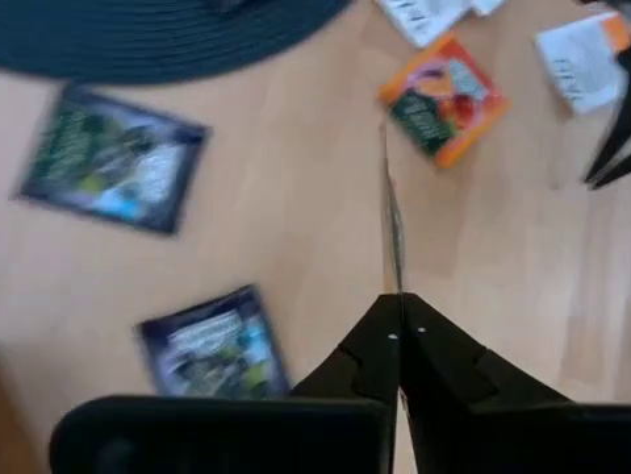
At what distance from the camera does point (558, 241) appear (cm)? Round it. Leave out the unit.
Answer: 28
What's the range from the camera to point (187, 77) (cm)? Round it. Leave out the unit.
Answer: 25
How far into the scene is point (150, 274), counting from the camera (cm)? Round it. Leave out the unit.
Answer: 23
